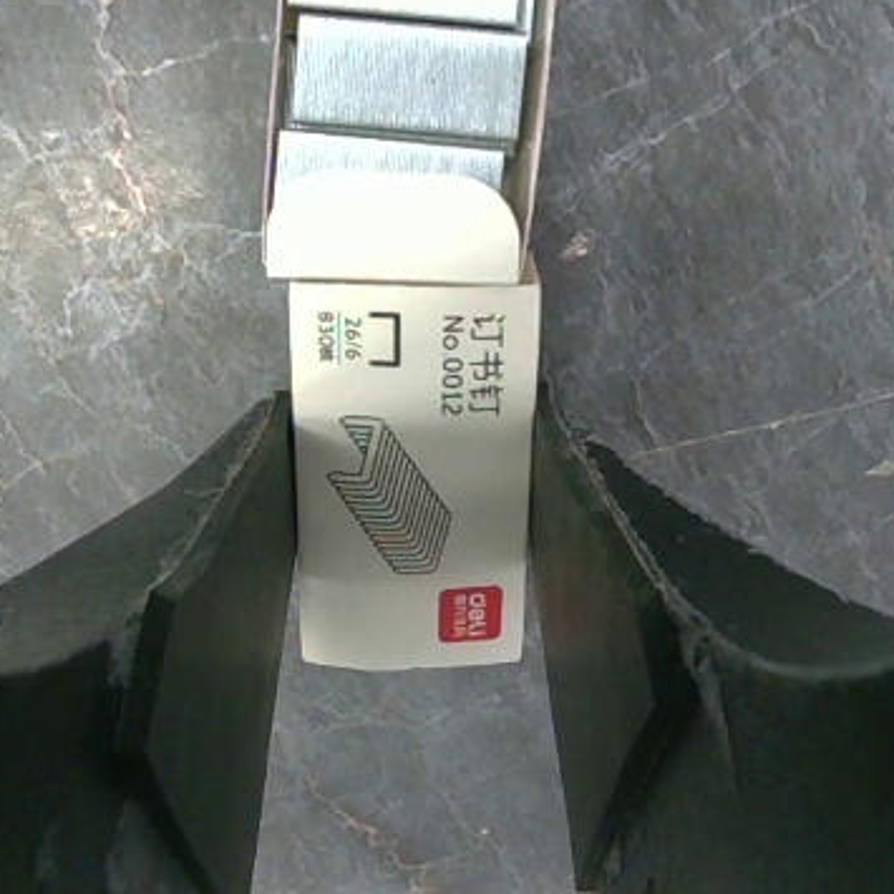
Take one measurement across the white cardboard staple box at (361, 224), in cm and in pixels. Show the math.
Real span ≈ 3.0 cm
Opposite edges: (268, 219), (527, 234)
Apparent span = √((527 − 268)² + (234 − 219)²) = 259 px
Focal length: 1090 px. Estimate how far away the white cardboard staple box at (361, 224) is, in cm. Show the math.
Distance from the camera = focal length × real span ÷ apparent span = 1090 × 3.0 ÷ 259 = 12.6 cm
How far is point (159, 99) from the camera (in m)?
0.14
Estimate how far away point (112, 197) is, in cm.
14.4
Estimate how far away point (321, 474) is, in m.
0.14
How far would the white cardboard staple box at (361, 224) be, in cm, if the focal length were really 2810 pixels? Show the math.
Distance from the camera = focal length × real span ÷ apparent span = 2810 × 3.0 ÷ 259 = 32.5 cm
